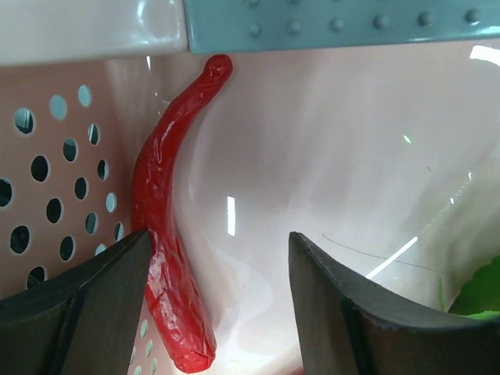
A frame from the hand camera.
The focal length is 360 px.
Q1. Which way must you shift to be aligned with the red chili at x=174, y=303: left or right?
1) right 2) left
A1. 2

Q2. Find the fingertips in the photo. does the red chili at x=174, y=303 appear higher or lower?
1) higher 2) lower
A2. 2

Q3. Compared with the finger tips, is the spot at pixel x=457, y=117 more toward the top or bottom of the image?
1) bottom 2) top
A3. 2

